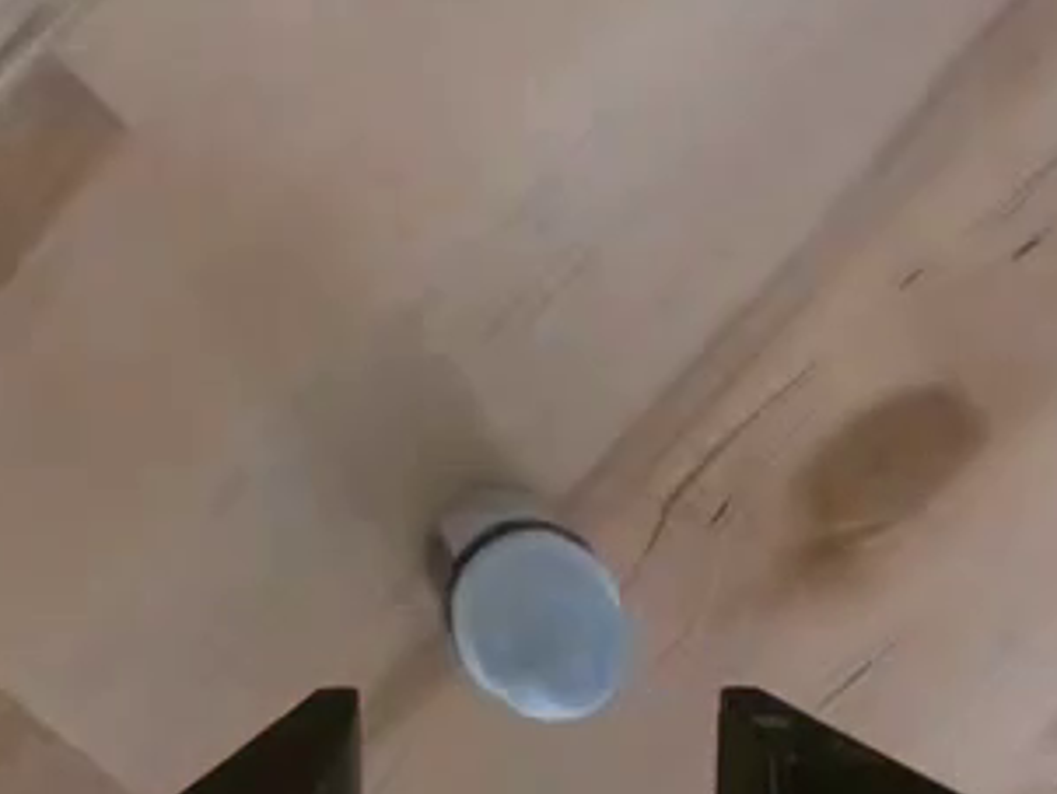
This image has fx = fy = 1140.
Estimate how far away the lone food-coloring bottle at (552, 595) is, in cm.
11.7
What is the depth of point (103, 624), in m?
0.147
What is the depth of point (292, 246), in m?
0.141
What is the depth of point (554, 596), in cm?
11.7
